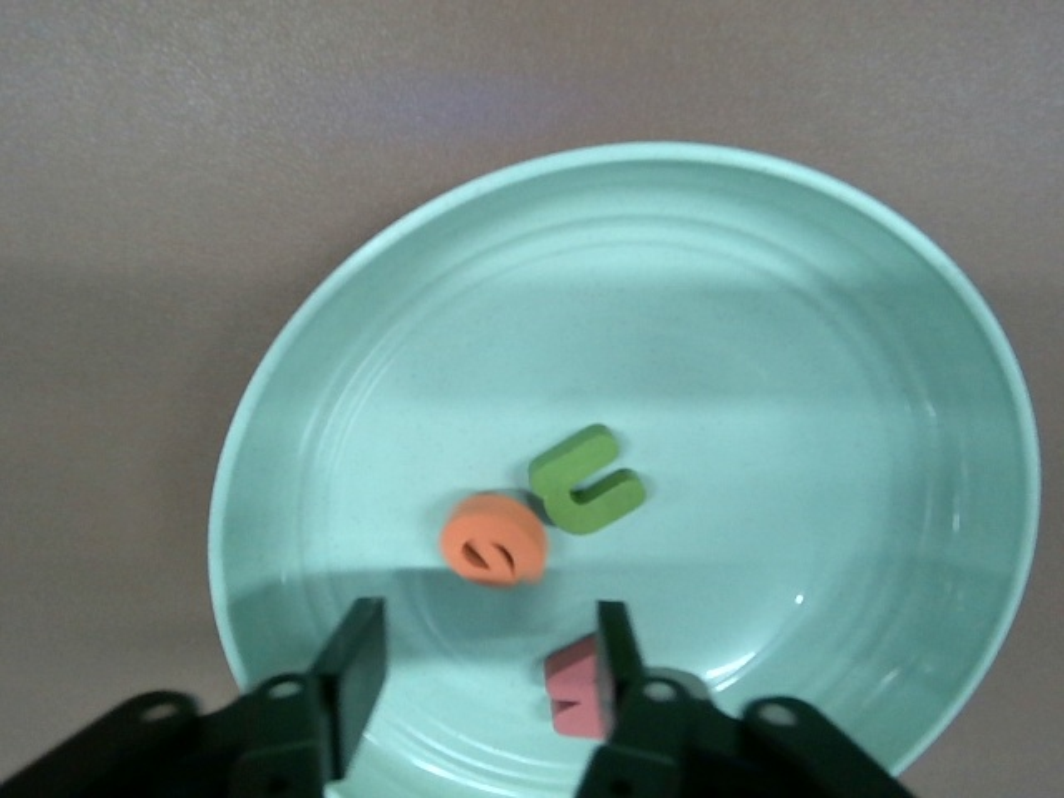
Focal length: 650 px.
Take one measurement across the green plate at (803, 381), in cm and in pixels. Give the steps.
Actual size ~ 18.7 cm
Edges: (215, 498), (1034, 437)
Apparent size = sqrt((1034 - 215)**2 + (498 - 437)**2) = 821 px
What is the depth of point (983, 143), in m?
0.156
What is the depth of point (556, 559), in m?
0.176
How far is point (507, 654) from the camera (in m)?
0.183
